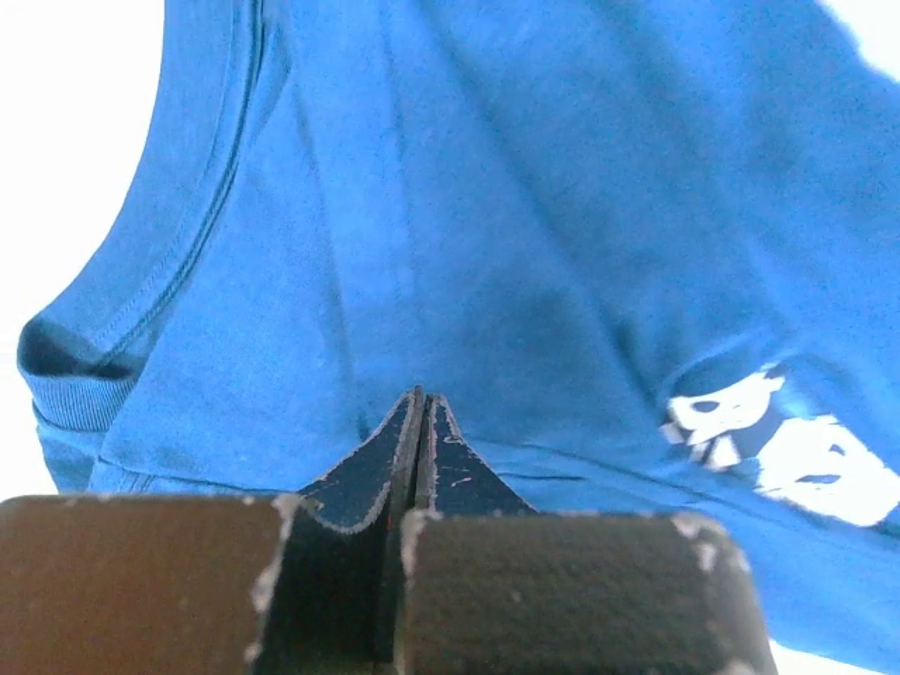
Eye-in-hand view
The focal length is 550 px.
Q: Along the line the hand is pointing, how far ahead of the fingertips does the blue cloth seen at (598,221) lie? Report lengths in centimetres. Format: JSON
A: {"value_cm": 6.3}
Q: What left-right shift would put the TCP in line with the blue cloth seen at (598,221)? Report lengths in centimetres. Format: JSON Use signs: + is right.
A: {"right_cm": 5.4}
